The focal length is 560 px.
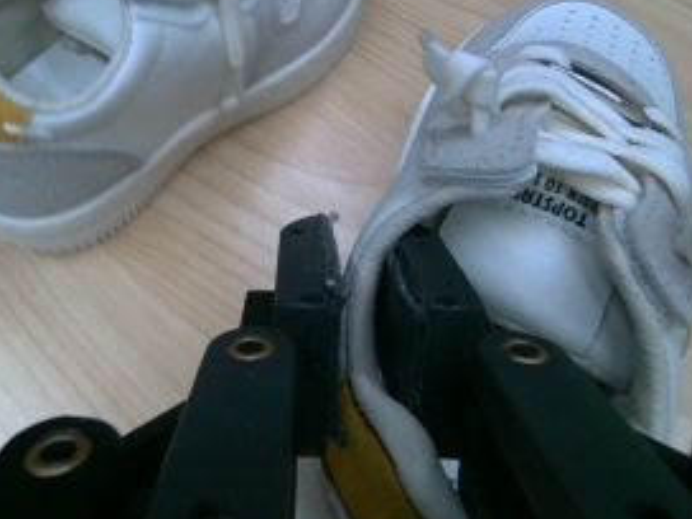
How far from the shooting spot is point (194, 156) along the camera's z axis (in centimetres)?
19.2

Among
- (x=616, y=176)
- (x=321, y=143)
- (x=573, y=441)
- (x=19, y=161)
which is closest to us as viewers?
(x=573, y=441)

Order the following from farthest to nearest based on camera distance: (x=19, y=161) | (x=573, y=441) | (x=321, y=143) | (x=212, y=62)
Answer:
(x=321, y=143)
(x=212, y=62)
(x=19, y=161)
(x=573, y=441)

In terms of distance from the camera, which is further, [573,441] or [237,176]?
[237,176]

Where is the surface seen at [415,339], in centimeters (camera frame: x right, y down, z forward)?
(1.0, 1.2, 8.3)

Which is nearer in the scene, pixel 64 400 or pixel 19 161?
pixel 19 161

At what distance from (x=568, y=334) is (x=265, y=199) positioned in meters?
0.12

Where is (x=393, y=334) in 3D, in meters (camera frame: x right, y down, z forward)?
(0.008, 0.012, 0.092)

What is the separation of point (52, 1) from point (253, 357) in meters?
0.14

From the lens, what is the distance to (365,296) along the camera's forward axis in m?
0.10

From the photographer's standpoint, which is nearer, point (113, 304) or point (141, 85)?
point (141, 85)

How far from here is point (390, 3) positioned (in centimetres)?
22.9

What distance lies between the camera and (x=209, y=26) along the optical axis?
14.8 centimetres

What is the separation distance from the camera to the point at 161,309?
0.17 meters

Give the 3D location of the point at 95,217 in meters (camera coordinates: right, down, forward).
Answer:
(-0.076, -0.013, 0.162)

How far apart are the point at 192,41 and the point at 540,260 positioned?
10.5cm

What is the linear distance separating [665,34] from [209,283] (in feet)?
0.70

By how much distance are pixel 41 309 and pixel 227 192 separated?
0.229 feet

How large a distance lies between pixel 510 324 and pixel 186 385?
0.10 m

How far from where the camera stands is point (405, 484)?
82 millimetres

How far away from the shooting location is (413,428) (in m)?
0.08

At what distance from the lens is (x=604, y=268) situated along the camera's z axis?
10.0 cm

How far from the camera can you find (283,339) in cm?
7.5
